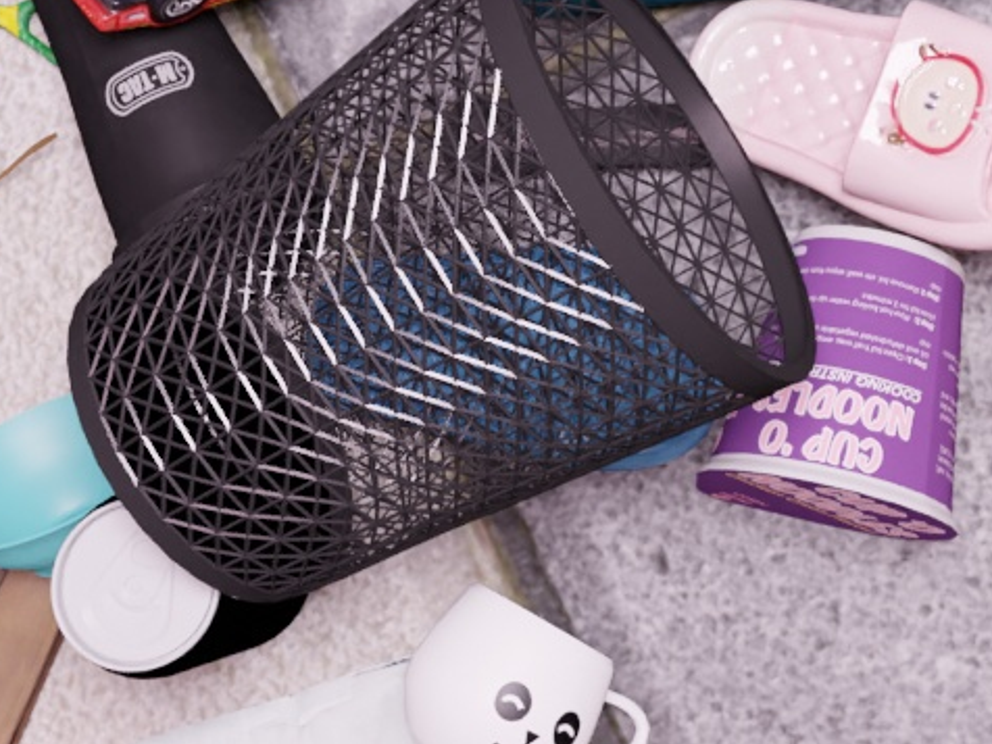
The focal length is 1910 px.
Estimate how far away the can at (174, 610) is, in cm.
85.6
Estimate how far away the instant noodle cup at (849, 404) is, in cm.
89.3
